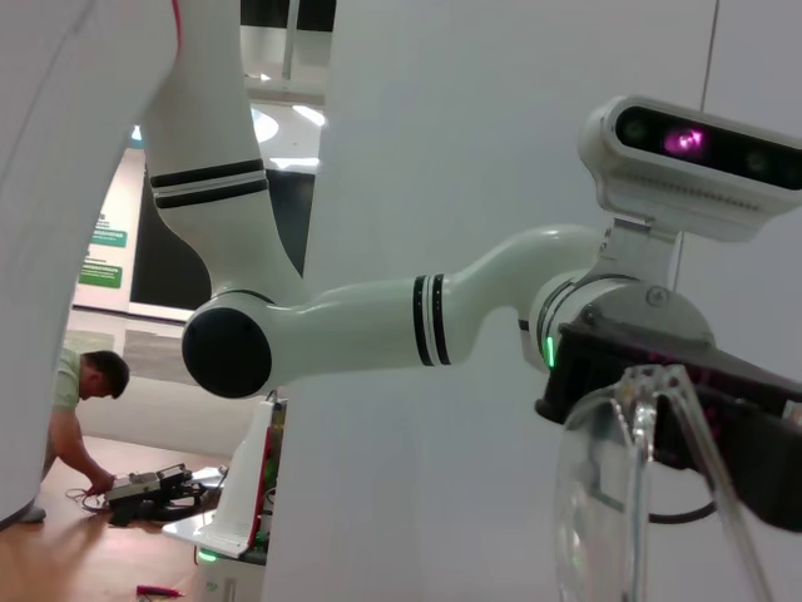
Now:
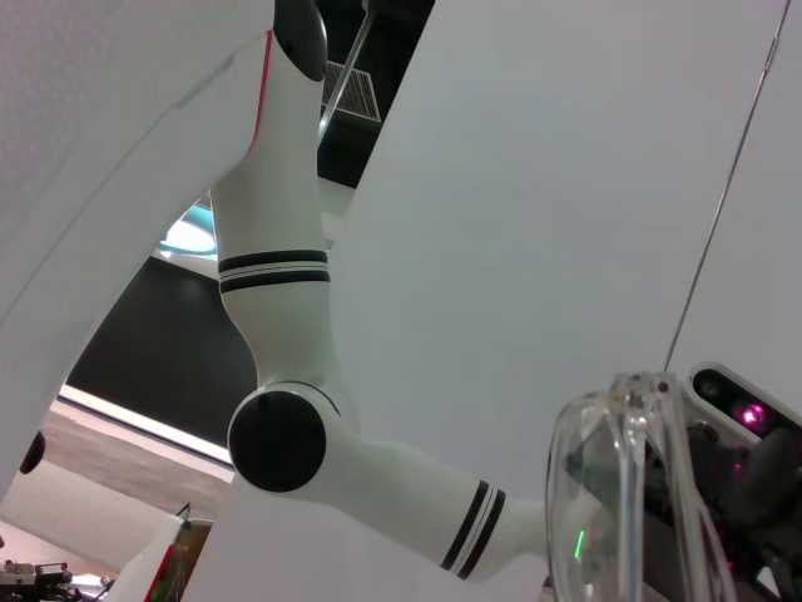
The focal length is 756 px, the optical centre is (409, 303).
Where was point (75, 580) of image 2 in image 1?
[195, 475]
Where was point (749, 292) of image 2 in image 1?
[770, 45]
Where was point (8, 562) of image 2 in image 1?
[131, 475]
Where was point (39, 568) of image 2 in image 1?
[160, 474]
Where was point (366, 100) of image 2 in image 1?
out of view
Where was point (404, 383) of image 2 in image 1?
[428, 235]
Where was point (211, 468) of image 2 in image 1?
hidden
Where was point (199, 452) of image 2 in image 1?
hidden
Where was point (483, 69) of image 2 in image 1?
out of view
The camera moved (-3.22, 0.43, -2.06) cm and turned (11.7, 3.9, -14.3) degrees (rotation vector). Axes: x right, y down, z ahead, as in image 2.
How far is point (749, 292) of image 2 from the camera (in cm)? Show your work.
In image 1: (770, 45)
Lens distortion: small
With the camera's turn undone = (770, 45) rotated by (-11.7, -3.9, 14.3) degrees = (728, 295)
Shift in x = 728 − 749 = -21 px
Pixels from centre = 728 − 409 = 319 px
Depth = (focal length × move right − pixels from centre × move ahead) ÷ shift = (756 × (-3.22) − 319 × (-2.06)) ÷ (-21) = (-2434.32 − (-657.14)) ÷ (-21) = -1777.18 ÷ (-21) = 84.6 cm
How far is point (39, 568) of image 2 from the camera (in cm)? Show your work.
In image 1: (160, 474)
Lens distortion: small
With the camera's turn undone = (160, 474) rotated by (-11.7, -3.9, 14.3) degrees = (26, 570)
Shift in x = 26 − 39 = -13 px
Pixels from centre = 26 − 409 = -383 px
Depth = (focal length × move right − pixels from centre × move ahead) ÷ shift = (756 × (-3.22) − (-383) × (-2.06)) ÷ (-13) = (-2434.32 − 788.98) ÷ (-13) = -3223.3 ÷ (-13) = 247.9 cm
